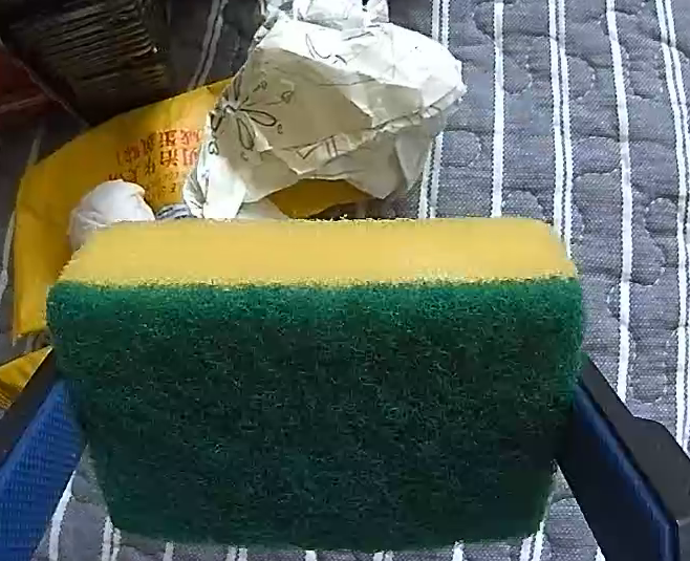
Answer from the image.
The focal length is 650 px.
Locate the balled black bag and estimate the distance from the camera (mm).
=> This photo doesn't show any balled black bag.
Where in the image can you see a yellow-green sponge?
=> (321, 381)
